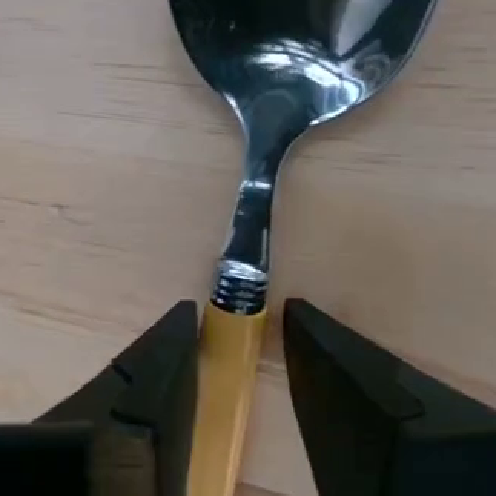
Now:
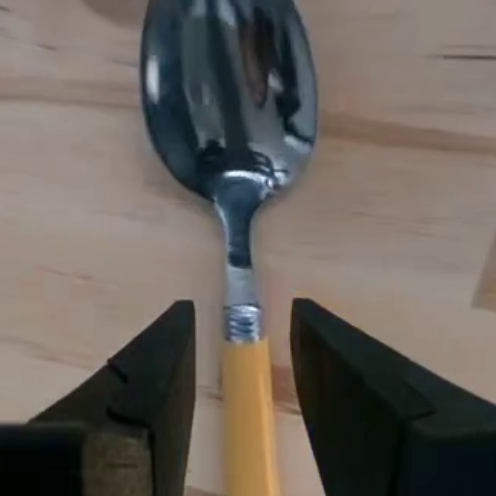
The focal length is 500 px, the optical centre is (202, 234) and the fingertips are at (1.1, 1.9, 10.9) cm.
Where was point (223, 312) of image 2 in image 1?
[217, 264]
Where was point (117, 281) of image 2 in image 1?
[100, 212]
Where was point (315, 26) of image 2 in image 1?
out of view
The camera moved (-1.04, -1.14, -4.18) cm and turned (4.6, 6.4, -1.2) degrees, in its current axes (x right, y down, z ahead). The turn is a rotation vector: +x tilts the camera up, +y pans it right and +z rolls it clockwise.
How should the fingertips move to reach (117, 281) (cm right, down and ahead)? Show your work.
Same point in image 1: (100, 212)
Lens distortion: small
With the camera's turn undone = (100, 212) rotated by (-4.6, -6.4, 1.2) degrees = (40, 249)
Disparity in x = 40 − 117 = -77 px
Pixels from centre = 40 − 202 = -162 px
Depth = (focal length × move right − pixels from centre × move ahead) / disparity = (500 × (-1.04) − (-162) × (-4.18)) / (-77) = (-520 − 677.16) / (-77) = -1197.16 / (-77) = 15.5 cm
Right of the camera = (x − centre x) × depth / focal length = (117 − 202) × 15.5 / 500 = -2.6 cm
Down from the camera = (y − centre y) × depth / focal length = (281 − 234) × 15.5 / 500 = 1.5 cm
Offset = (right, down, depth) − fingertips = (-2.6, 1.5, 15.5) − (1.1, 1.9, 10.9) = (-3.7, -0.4, 4.6) cm
If I closed now, would that point be between the fingertips? no
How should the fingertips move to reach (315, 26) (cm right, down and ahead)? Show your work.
Same point in image 1: out of view, so can't triangulate
Depth by eye ≈ 12.1 cm
Right of the camera = (x − centre x) × depth / focal length = (315 − 202) × 12.1 / 500 = 2.7 cm
Down from the camera = (y − centre y) × depth / focal length = (26 − 234) × 12.1 / 500 = -5.0 cm
Offset = (right, down, depth) − fingertips = (2.7, -5.0, 12.1) − (1.1, 1.9, 10.9) = (1.6, -6.9, 1.2) cm
If I closed now, would that point be between the fingertips? no
